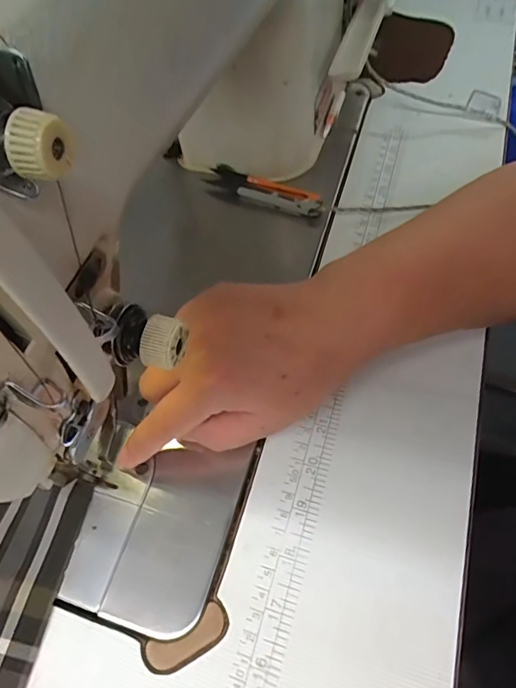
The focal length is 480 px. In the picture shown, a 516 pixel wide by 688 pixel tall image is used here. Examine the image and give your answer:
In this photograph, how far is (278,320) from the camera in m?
0.253

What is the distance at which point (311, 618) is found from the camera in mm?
238

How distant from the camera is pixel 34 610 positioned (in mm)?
250

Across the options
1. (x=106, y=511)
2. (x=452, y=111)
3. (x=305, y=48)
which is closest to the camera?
(x=106, y=511)

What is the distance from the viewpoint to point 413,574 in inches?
9.72

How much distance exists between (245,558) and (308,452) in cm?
6.7

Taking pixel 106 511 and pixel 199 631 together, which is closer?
pixel 199 631

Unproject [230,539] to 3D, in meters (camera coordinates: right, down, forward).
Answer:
(-0.015, 0.107, 0.263)

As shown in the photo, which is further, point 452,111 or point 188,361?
point 452,111

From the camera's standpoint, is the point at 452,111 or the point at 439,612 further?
the point at 452,111

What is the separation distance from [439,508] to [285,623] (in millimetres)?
104

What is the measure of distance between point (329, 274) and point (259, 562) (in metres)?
0.162

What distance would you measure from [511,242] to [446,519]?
0.166m

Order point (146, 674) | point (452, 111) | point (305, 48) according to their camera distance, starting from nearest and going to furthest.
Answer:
1. point (146, 674)
2. point (305, 48)
3. point (452, 111)

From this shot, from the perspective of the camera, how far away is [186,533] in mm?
264

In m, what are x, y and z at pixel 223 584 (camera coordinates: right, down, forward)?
(-0.018, 0.126, 0.251)

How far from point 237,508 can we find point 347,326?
119 mm

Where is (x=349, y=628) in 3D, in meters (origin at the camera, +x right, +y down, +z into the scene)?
(0.045, 0.140, 0.236)

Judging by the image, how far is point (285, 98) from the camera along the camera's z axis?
1.110 feet

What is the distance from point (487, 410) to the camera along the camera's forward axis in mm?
893

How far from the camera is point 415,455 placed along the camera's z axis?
0.920 feet

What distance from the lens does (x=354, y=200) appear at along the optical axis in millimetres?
373

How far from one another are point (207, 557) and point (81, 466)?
0.089 meters
